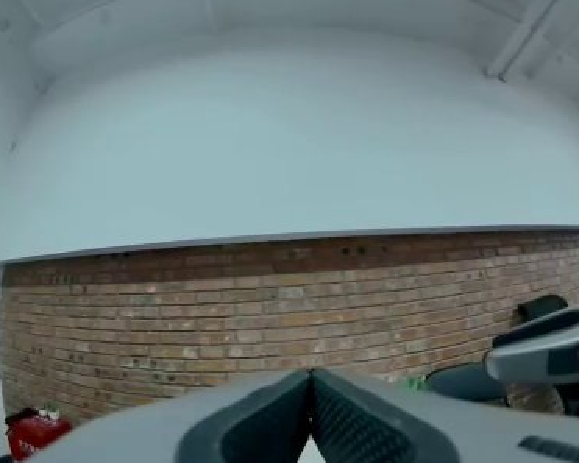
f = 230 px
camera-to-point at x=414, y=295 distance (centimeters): 94.7
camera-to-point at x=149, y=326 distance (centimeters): 92.2
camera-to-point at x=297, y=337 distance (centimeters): 89.8
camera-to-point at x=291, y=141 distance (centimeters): 106.9
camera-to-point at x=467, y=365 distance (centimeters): 77.9
